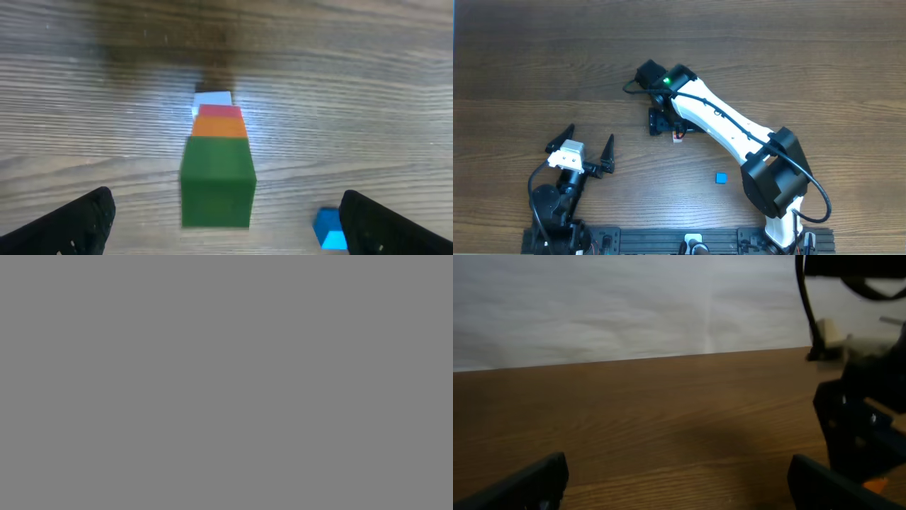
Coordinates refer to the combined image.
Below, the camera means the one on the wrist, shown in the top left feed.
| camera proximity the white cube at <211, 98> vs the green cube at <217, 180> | the green cube |
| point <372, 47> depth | 159 mm |
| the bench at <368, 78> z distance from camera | 169 mm |
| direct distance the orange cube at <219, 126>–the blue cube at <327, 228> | 172 mm |
